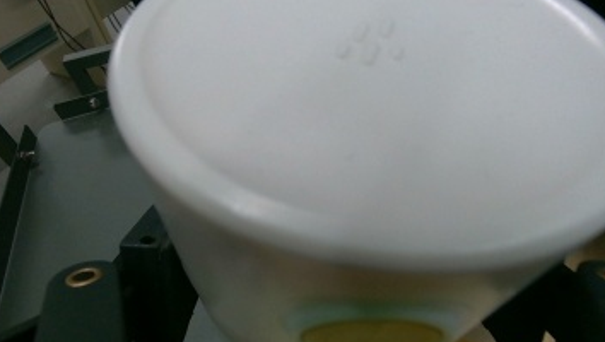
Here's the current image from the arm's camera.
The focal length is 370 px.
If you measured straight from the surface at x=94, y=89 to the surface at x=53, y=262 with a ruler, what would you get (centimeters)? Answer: around 17.4 centimeters
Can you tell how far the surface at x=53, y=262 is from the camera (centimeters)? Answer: around 24.0 centimeters
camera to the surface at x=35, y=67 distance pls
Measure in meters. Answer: around 1.915 meters
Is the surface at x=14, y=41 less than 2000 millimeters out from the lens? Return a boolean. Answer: true
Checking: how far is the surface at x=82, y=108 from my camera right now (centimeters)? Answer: around 34.2 centimeters
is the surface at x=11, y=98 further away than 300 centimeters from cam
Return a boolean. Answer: false
